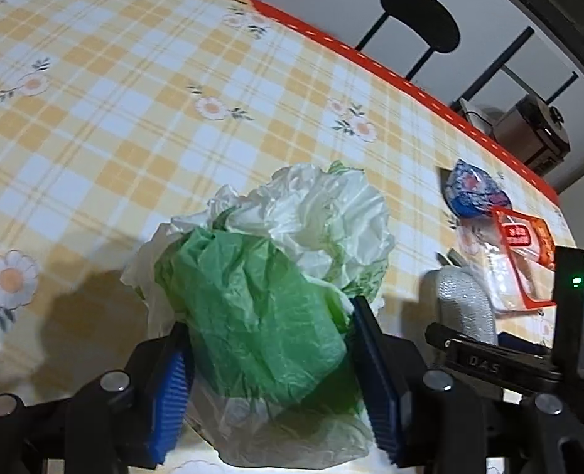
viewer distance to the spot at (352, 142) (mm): 407
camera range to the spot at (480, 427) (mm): 61
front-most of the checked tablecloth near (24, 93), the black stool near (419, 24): checked tablecloth
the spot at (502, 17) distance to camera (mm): 1092
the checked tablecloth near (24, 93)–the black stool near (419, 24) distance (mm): 960
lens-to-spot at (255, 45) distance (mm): 420
